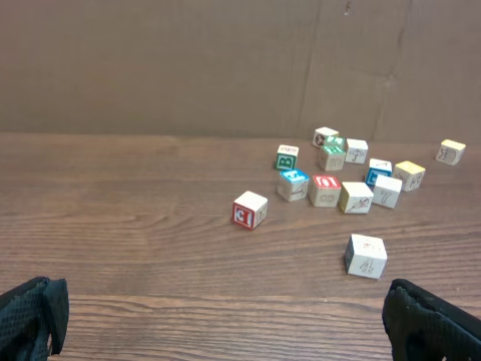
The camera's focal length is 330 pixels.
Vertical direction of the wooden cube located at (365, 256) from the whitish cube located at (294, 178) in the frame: down
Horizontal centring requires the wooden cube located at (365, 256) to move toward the left.
